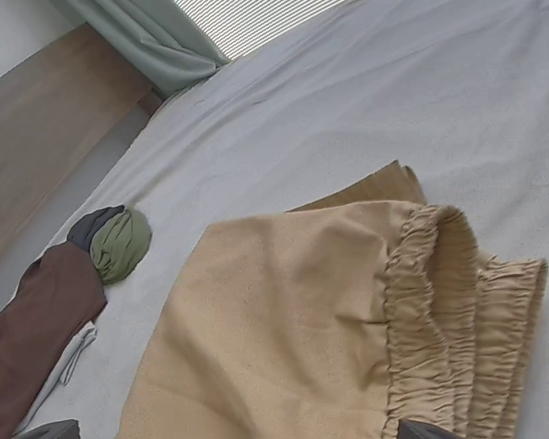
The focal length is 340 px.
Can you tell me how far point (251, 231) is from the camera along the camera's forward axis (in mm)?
277

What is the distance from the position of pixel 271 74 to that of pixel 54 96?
79.1 centimetres

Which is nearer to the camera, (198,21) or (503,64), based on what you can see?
(503,64)

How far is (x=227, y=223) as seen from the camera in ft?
0.99

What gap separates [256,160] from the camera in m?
0.46

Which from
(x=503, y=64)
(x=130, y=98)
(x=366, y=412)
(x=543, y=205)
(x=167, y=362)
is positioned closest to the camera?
(x=366, y=412)

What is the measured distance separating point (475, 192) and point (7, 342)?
0.60 meters

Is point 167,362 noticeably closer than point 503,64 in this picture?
Yes

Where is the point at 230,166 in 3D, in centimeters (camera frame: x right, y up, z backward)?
(-6.3, 7.8, -49.4)

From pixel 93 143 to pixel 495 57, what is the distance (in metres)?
1.16

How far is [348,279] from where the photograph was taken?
0.20m

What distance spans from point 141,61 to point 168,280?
112.5 centimetres

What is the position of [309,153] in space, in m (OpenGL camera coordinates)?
(0.040, 0.075, -0.391)

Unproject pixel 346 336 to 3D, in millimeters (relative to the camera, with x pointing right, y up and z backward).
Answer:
(41, -65, -184)

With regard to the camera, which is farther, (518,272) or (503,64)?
(503,64)

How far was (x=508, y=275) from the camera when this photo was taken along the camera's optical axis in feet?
0.50

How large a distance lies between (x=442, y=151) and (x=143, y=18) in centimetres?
123.5

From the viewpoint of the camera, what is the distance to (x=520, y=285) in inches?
5.69

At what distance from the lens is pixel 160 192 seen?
0.59 m

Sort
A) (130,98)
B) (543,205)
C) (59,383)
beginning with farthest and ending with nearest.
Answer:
(130,98) → (59,383) → (543,205)

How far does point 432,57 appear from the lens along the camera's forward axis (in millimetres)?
394

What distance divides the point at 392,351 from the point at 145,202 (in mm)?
544

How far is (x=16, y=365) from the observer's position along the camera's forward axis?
0.37 m
